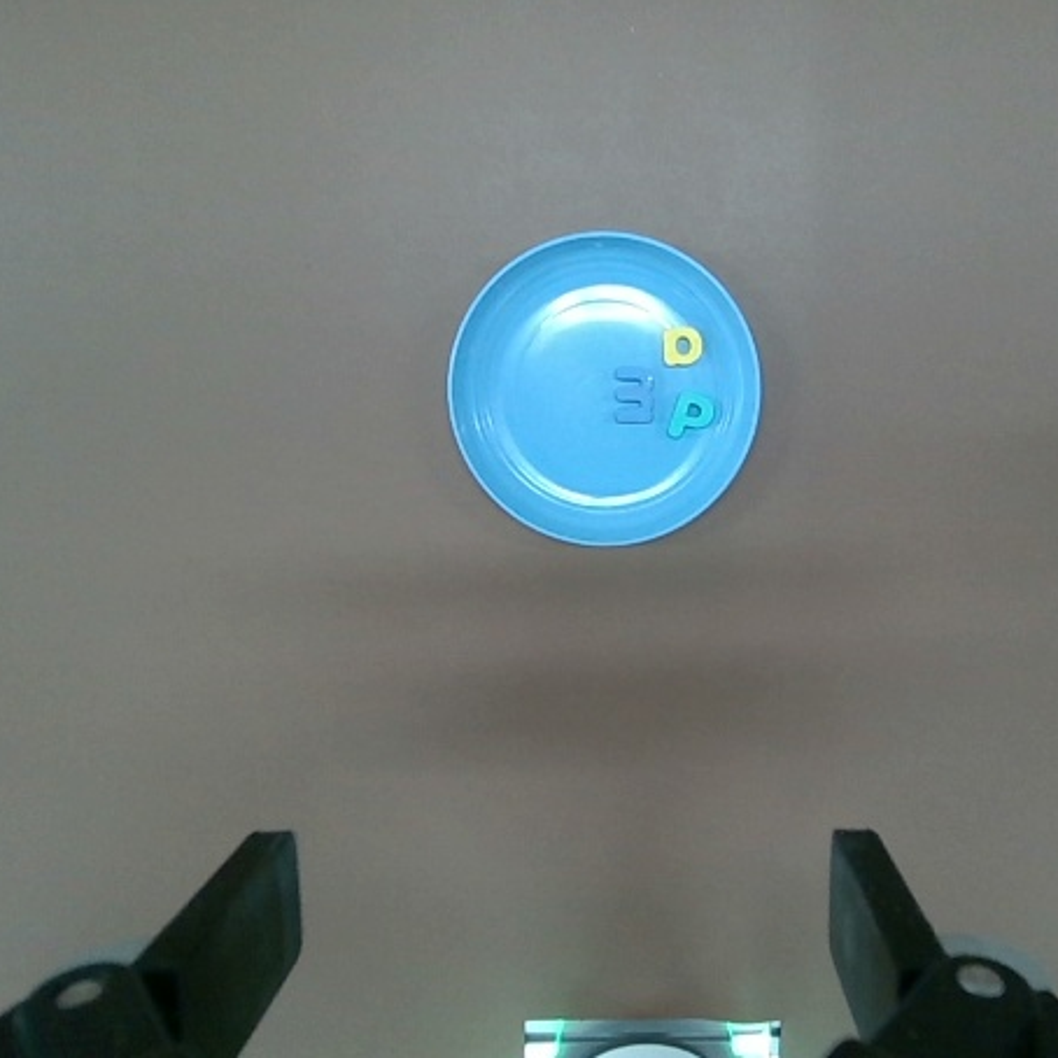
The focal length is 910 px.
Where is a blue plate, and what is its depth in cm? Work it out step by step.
Location: (604, 381)
Endpoints: (604, 231), (604, 544)
Size in the image = 544 - 231 = 313 px
Actual size: about 19.6 cm
Distance from the camera = focal length * actual size / size in the image = 910 * 19.6 / 313 = 57.0 cm
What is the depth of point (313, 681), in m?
0.624
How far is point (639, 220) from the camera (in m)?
0.572
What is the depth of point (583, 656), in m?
0.622
